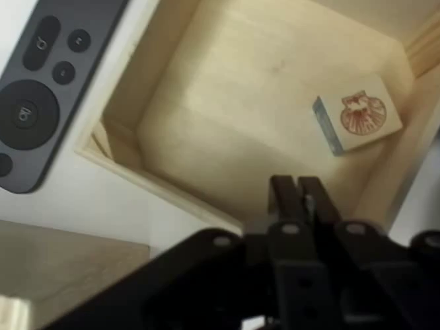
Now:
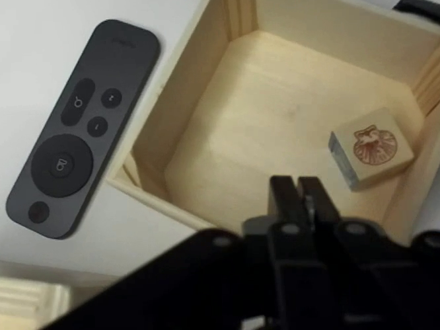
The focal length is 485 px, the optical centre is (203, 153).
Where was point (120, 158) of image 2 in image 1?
[89, 123]
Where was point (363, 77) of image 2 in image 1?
[354, 30]
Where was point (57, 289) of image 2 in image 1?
[15, 305]
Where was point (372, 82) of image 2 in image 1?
[363, 37]
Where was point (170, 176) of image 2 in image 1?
[142, 134]
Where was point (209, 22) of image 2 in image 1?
out of view
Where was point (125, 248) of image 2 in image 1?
[95, 205]
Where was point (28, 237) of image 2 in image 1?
out of view
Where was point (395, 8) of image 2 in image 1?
out of view
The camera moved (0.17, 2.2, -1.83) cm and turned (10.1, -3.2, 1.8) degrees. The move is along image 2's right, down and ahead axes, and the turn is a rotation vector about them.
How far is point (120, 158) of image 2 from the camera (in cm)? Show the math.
Match in image 1: (89, 123)
Lens distortion: small
Corrected for the turn = (89, 123) rotated by (-10.1, 3.2, -1.8) degrees = (117, 212)
Parallax in y = 212 - 158 = 54 px
Pixels from centre = 212 - 153 = 59 px
Depth = (focal length * move down - pixels from centre * move ahead) / parallax = (485 * 2.2 - 59 * (-1.83)) / 54 = (1067 - (-107.97)) / 54 = 1174.97 / 54 = 21.8 cm
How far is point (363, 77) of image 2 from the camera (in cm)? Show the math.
Match in image 1: (354, 30)
Lens distortion: small
Corrected for the turn = (354, 30) rotated by (-10.1, 3.2, -1.8) degrees = (377, 112)
Parallax in y = 112 - 77 = 35 px
Pixels from centre = 112 - 153 = -41 px
Depth = (focal length * move down - pixels from centre * move ahead) / parallax = (485 * 2.2 - (-41) * (-1.83)) / 35 = (1067 - 75.03) / 35 = 991.97 / 35 = 28.3 cm
